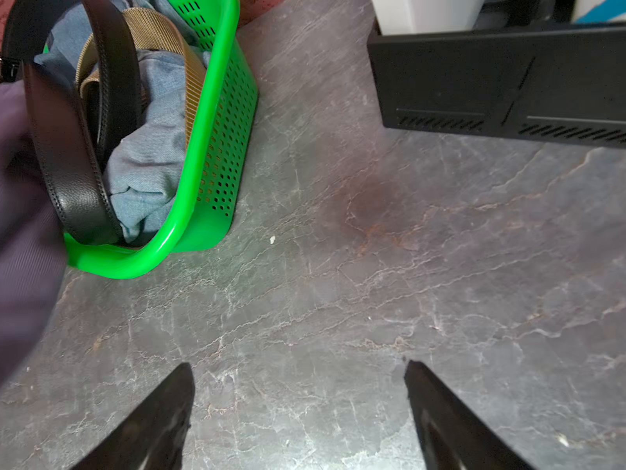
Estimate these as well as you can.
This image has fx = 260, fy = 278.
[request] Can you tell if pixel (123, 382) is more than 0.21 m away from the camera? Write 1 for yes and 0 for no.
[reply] 1
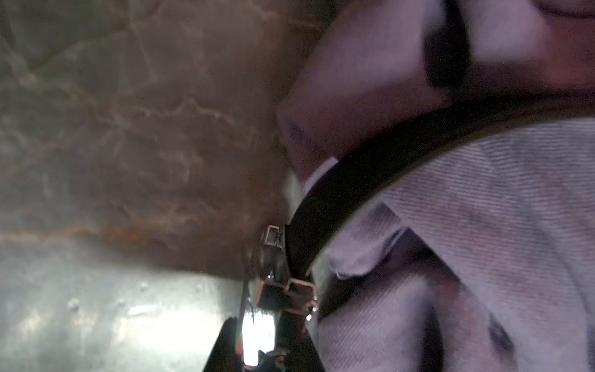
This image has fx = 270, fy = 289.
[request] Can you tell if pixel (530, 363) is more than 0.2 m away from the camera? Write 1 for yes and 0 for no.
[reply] 0
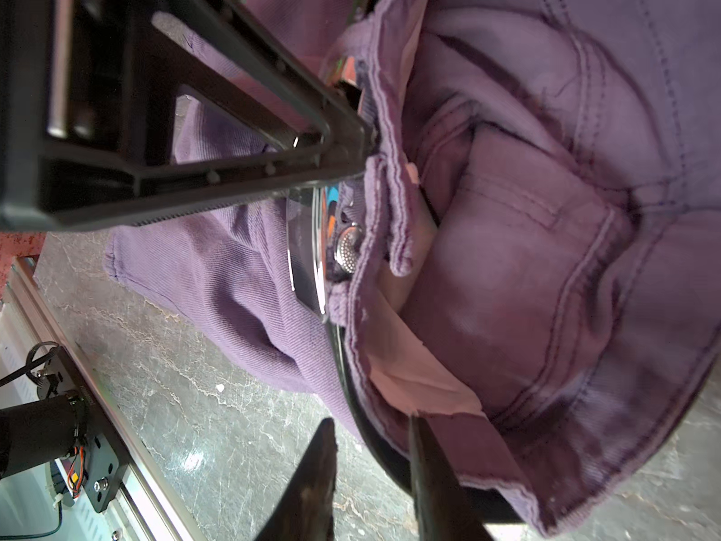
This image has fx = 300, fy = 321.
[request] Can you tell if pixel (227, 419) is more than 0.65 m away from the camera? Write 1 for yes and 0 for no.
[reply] 0
